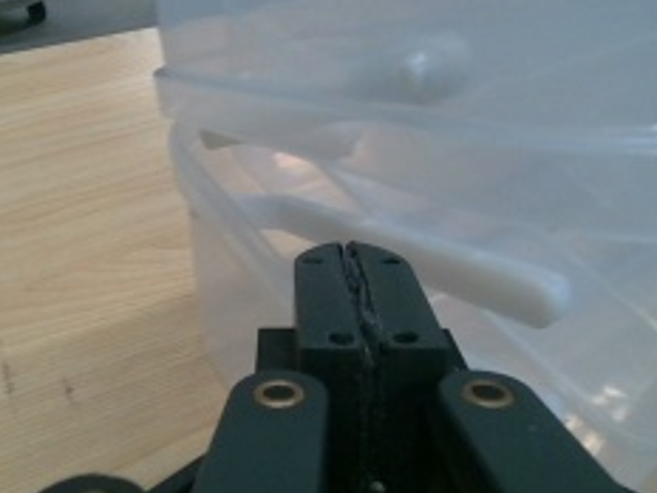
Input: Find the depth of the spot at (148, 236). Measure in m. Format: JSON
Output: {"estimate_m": 0.310}
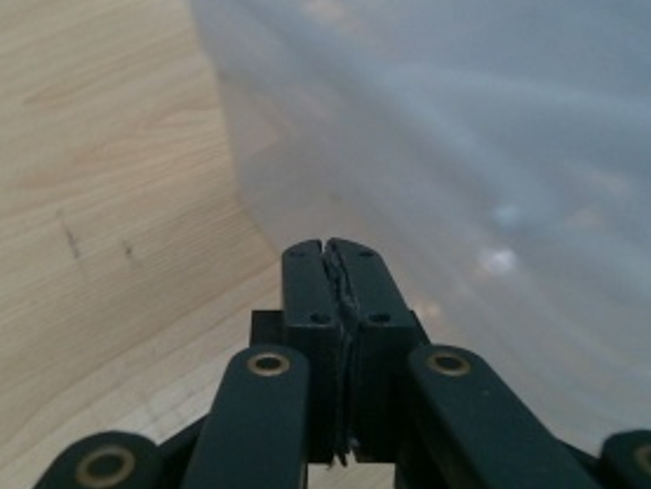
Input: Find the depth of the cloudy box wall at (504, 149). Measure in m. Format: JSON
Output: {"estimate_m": 0.249}
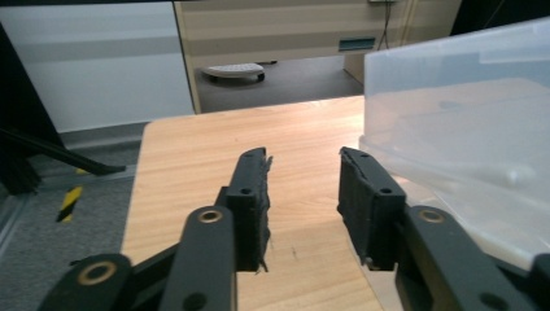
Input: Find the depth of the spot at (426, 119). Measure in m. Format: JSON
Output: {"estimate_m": 0.179}
